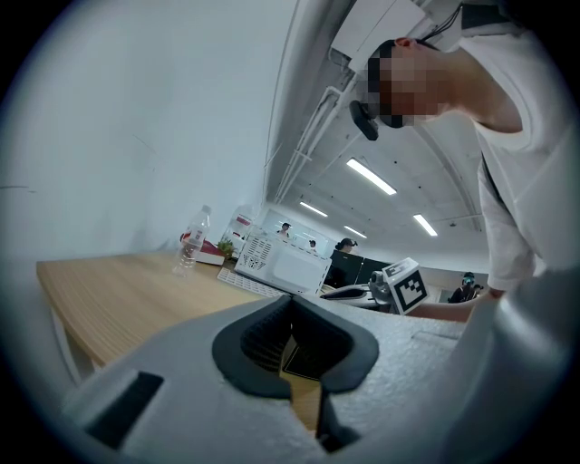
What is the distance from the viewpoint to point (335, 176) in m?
4.13

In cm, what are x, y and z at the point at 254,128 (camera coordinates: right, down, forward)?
(-31.9, -90.5, 103.3)

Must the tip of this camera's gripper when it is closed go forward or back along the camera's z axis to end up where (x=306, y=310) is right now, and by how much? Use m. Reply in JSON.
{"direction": "back", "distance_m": 0.019}

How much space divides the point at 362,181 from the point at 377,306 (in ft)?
14.52

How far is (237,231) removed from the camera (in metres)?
1.89

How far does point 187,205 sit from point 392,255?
628.4 cm

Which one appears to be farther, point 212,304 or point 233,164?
point 233,164

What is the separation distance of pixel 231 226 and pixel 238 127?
1351 mm

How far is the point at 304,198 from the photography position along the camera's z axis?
210.54 inches

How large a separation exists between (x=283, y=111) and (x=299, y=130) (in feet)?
5.14

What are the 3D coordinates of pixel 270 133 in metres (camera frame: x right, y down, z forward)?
(-0.246, -1.217, 1.513)

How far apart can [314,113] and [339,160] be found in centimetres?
216.6

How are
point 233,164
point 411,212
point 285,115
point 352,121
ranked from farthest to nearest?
point 411,212 > point 352,121 > point 285,115 > point 233,164

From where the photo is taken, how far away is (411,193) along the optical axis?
3048mm

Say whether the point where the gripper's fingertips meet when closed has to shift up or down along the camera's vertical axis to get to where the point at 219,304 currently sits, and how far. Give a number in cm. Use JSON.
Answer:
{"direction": "down", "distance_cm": 15.3}

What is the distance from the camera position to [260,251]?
65.4 centimetres

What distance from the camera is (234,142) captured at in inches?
34.38

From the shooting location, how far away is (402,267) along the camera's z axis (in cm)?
20.0

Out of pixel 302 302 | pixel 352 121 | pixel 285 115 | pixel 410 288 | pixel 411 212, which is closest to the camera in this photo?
pixel 302 302

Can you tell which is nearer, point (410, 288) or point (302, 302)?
point (302, 302)

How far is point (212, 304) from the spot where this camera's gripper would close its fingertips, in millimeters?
326

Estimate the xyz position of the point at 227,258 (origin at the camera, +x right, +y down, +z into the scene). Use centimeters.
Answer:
(-38.3, 17.7, 78.0)

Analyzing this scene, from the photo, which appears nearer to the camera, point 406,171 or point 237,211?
point 237,211

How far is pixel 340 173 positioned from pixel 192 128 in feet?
13.77

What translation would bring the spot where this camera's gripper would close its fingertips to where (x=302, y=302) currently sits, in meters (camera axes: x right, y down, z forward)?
(0.001, 0.003, -0.012)

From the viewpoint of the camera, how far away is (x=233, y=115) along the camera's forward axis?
65.5 centimetres

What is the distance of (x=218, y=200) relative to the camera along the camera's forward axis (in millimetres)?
1156
